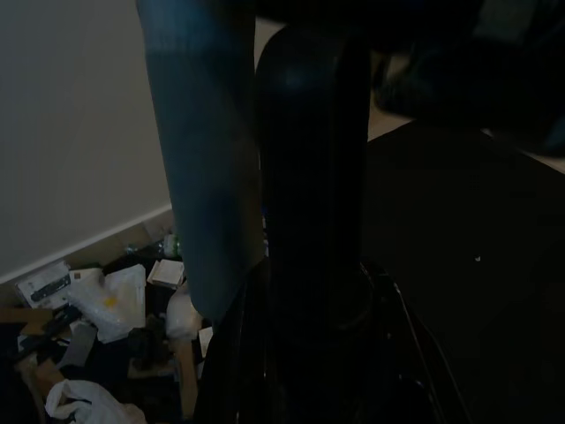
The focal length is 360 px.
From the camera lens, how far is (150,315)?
29.85 inches

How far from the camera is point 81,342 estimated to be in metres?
0.715

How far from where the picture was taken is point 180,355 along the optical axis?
0.659 m

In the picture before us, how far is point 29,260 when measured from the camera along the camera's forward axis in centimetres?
76.2

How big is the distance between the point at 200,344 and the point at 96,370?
0.670 feet

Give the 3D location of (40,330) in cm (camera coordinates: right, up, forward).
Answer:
(-50.5, -24.2, 74.3)

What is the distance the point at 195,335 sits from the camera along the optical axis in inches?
27.87

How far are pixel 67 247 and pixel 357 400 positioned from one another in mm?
875

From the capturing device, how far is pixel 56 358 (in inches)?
28.06

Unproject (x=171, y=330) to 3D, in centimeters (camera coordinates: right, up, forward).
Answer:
(-21.9, -22.7, 69.7)

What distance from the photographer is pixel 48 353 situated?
2.363ft

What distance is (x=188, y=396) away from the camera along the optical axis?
0.635 m

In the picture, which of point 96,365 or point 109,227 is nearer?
point 96,365

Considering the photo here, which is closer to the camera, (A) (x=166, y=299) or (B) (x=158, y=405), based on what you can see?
(B) (x=158, y=405)

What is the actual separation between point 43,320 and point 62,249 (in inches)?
5.91

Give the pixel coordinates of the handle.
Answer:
(208,160)

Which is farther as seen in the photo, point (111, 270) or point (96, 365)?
point (111, 270)

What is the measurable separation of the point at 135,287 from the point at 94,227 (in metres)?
0.161
